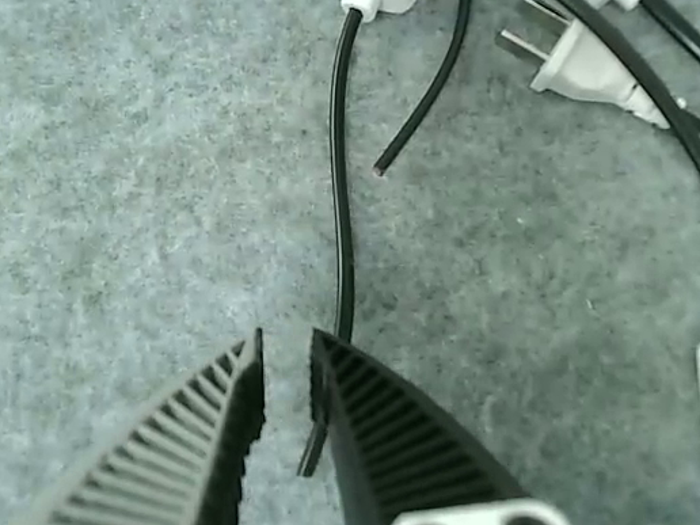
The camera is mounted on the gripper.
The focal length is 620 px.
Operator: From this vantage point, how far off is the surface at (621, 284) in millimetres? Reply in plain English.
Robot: Looks like 157 mm.
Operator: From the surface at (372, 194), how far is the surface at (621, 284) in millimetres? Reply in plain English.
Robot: roughly 66 mm
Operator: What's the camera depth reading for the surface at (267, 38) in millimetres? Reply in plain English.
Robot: Roughly 175 mm.
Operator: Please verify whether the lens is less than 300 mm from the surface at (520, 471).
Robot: Yes
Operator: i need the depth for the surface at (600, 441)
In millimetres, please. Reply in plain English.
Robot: It's 151 mm away.
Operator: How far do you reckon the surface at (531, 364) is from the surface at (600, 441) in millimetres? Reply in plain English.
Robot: About 23 mm.
